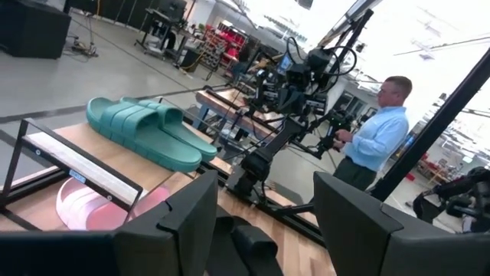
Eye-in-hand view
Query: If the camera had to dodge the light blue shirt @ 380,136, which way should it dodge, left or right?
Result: Left
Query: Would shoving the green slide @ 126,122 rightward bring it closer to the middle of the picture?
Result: Yes
